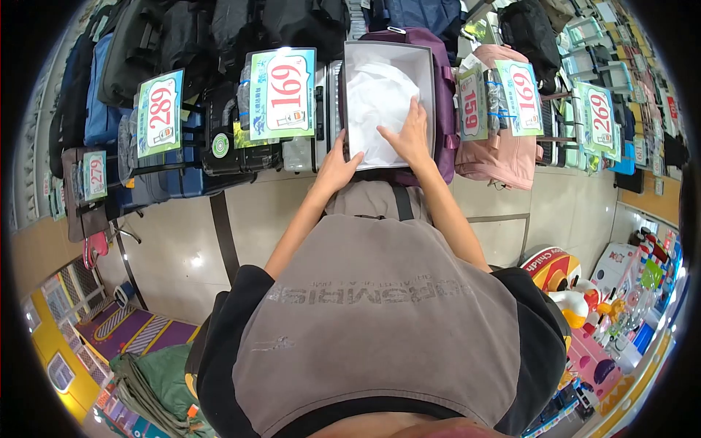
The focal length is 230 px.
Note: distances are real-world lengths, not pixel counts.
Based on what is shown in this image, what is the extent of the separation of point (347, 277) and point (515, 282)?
9.77 inches

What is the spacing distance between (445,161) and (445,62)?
293 mm

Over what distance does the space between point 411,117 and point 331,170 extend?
21.0 cm

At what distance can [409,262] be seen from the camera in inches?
10.81

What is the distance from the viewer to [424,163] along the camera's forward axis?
0.43 metres

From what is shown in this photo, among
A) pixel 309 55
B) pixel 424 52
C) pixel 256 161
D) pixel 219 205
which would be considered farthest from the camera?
pixel 219 205

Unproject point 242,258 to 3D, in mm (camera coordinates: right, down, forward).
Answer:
(-905, 334, 1655)

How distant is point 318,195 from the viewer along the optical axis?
43.9 cm

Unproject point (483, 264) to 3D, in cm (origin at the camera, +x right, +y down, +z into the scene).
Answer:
(24.6, 8.8, 37.0)

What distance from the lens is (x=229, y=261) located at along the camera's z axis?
1.67 m

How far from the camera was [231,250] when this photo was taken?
162.9 cm

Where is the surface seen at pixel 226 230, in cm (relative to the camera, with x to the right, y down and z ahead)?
(-101.5, 10.1, 159.5)

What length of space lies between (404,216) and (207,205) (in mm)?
1684

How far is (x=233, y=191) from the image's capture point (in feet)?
4.93

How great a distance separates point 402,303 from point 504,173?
557 millimetres

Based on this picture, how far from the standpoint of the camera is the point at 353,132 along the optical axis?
1.738 ft

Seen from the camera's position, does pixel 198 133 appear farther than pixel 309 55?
Yes

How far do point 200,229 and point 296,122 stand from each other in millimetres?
1697

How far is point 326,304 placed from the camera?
0.22 metres

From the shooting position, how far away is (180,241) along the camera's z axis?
1722mm

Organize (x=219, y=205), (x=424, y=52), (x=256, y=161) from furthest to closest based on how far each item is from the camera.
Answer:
(x=219, y=205) → (x=256, y=161) → (x=424, y=52)

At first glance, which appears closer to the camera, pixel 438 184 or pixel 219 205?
pixel 438 184
